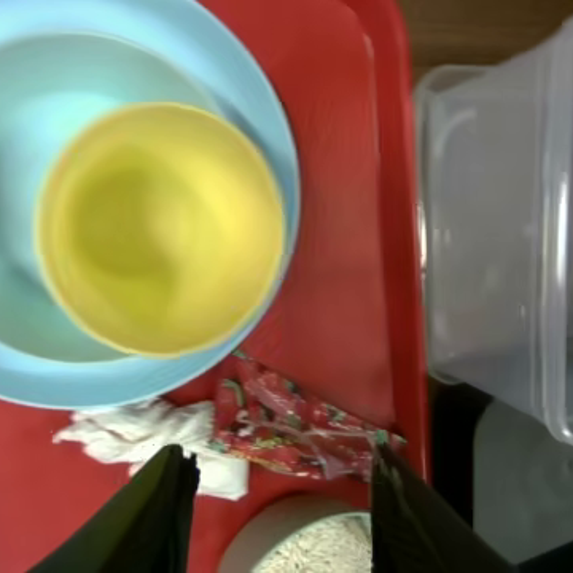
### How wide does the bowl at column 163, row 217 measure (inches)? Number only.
2.9

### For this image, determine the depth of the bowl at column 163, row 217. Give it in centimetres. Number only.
23.6

